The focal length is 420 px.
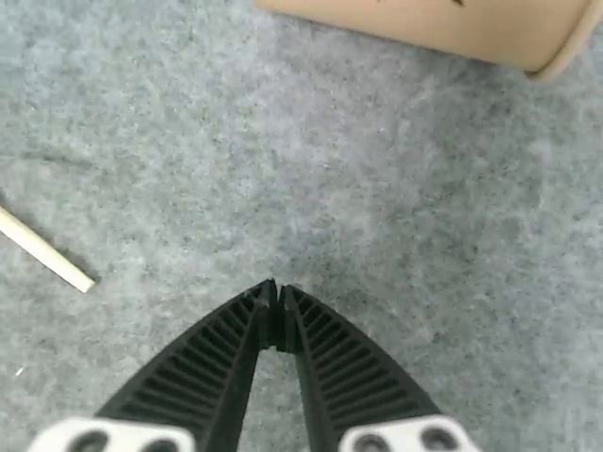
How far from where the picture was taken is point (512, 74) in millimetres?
140

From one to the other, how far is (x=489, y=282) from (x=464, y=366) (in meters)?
0.027

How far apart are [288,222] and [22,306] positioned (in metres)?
0.087

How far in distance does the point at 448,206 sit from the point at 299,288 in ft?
0.179

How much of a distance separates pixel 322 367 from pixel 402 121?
0.084m

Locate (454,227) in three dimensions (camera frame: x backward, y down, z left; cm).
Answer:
(-13.5, 0.0, -4.6)

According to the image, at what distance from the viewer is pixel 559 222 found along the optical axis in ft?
0.445

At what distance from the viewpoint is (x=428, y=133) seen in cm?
13.8

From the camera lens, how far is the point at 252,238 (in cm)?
13.5

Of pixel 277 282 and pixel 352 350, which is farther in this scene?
pixel 277 282

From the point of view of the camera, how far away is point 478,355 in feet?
0.432

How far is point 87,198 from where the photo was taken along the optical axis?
0.137 meters

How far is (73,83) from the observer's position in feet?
0.462

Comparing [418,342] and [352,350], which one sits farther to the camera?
[418,342]

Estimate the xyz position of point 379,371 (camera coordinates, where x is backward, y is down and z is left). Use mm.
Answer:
(-90, 31, -14)

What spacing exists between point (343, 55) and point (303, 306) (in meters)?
0.084

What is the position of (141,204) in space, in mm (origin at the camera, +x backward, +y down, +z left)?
(-137, -7, 54)

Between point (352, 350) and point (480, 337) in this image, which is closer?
point (352, 350)

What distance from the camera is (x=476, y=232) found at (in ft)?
0.444

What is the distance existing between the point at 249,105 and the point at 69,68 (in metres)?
0.061

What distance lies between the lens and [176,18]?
0.143 m
